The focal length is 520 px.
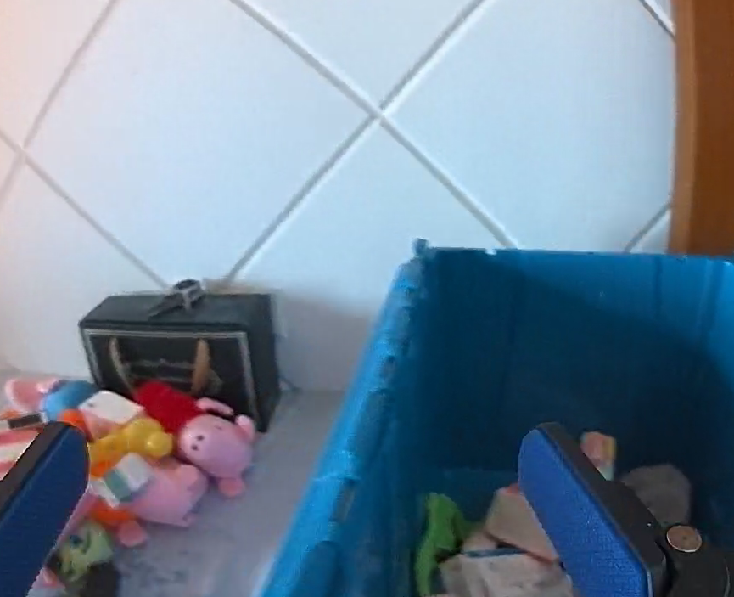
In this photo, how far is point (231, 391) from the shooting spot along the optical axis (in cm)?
46.5

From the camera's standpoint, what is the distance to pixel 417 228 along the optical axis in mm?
474

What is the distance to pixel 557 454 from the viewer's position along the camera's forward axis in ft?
0.326

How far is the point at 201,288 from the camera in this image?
1.643ft

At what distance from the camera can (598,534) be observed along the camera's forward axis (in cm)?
7.9

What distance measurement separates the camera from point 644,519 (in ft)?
0.251

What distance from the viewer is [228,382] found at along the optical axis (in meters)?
0.461

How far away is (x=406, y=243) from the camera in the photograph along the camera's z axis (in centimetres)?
48.0
